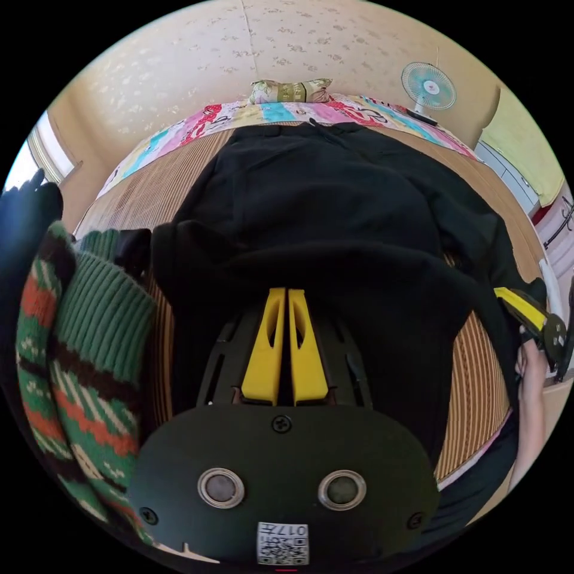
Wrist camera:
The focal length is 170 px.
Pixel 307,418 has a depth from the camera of 0.05 m.
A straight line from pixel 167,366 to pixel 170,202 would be 0.35 m long.
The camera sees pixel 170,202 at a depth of 0.30 m.
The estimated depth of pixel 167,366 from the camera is 0.18 m.
